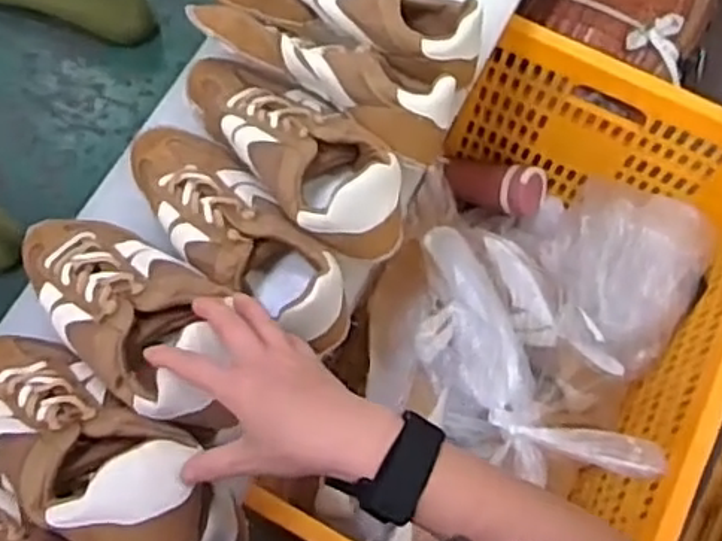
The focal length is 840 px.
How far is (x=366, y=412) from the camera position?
48.8 centimetres

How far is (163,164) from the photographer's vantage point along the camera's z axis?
701 mm

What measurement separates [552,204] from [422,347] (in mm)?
419

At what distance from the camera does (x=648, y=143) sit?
1024mm

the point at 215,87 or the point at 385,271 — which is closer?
the point at 215,87

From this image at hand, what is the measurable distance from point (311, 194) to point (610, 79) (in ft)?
1.423

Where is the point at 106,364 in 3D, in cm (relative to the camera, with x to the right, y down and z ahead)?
(-17.2, 6.4, 56.3)

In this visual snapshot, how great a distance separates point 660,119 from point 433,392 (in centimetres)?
42.3

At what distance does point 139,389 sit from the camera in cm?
56.1

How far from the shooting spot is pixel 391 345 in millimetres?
887

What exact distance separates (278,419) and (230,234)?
0.707 ft

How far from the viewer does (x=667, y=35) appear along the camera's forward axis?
3.358ft

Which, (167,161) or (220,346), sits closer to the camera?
(220,346)

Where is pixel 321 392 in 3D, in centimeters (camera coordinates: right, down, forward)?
(-2.3, 7.2, 49.4)

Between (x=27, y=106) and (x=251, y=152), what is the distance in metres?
0.270

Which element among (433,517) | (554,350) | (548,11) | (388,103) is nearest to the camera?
(433,517)

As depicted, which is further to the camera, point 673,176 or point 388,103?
point 673,176

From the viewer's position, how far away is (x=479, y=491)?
0.459 meters

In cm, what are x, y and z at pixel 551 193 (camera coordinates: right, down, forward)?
(26.6, -10.9, 119.4)

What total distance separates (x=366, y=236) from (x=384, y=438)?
0.232 m

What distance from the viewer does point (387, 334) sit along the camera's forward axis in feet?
2.965

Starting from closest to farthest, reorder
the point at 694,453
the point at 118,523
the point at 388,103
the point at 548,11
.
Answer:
the point at 118,523
the point at 388,103
the point at 694,453
the point at 548,11

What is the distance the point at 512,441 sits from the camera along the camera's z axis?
2.774ft
